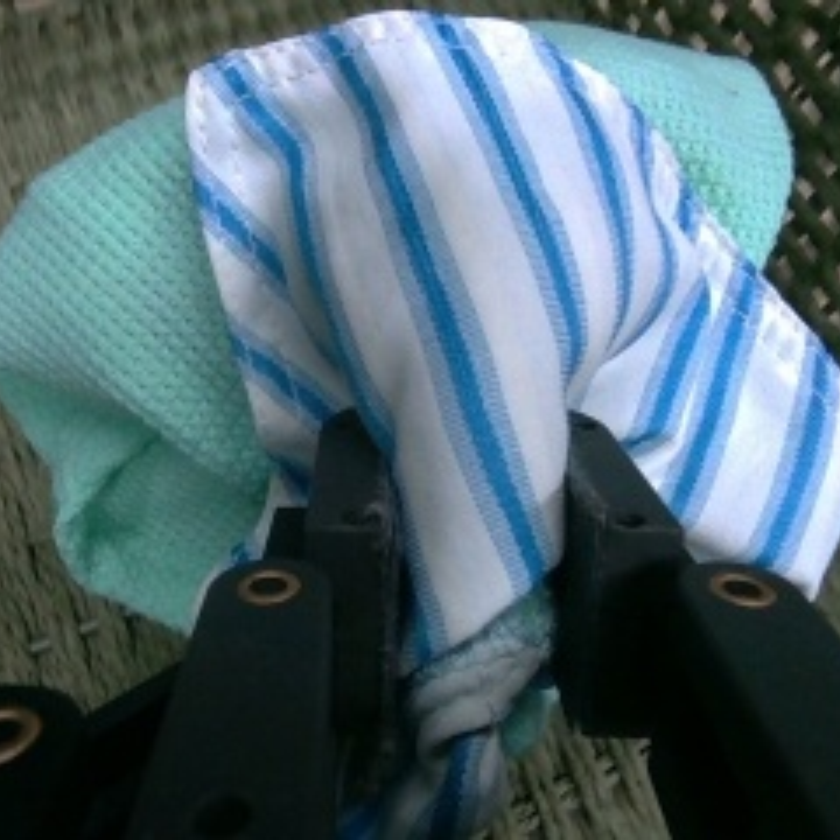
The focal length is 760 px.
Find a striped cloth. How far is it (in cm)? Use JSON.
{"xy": [481, 271], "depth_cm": 8.6}
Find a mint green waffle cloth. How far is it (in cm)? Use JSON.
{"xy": [85, 323], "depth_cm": 10.2}
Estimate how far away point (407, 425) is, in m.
0.088
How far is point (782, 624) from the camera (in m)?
0.066
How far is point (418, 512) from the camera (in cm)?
8.7
